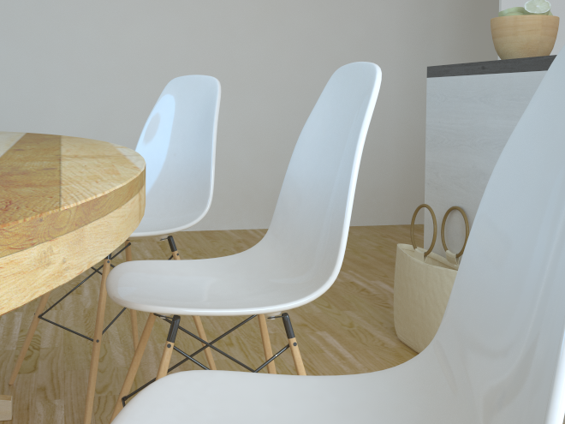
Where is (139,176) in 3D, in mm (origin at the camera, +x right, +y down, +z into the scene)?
(-184, -46, 969)

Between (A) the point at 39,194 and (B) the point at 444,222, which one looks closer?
(A) the point at 39,194

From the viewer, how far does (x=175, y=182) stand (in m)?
2.29

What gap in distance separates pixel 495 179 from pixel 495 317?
6.3 inches

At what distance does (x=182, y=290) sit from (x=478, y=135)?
1256 mm

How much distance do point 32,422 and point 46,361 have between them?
18.2 inches

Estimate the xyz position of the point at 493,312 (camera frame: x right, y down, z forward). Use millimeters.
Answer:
(228, 107, 853)

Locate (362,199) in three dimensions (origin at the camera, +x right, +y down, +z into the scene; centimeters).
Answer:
(53, -9, 510)

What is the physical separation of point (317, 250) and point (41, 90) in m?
3.39

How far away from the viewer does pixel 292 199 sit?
1656 millimetres

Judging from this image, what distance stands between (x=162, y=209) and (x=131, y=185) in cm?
142

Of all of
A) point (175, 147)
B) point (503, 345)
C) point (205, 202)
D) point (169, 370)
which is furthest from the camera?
point (175, 147)

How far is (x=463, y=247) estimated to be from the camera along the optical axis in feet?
8.07

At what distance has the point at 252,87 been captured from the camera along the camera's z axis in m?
4.78

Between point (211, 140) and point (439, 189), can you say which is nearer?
point (211, 140)

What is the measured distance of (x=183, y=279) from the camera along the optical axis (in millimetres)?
1568

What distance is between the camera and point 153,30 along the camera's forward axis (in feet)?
14.9

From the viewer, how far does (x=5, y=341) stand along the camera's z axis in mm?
2583

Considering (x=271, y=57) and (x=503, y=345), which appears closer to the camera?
(x=503, y=345)

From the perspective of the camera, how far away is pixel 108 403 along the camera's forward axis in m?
2.10

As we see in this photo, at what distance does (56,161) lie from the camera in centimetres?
112

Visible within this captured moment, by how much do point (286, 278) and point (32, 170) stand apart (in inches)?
27.1

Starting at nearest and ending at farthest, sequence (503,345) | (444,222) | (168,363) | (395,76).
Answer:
(503,345), (168,363), (444,222), (395,76)
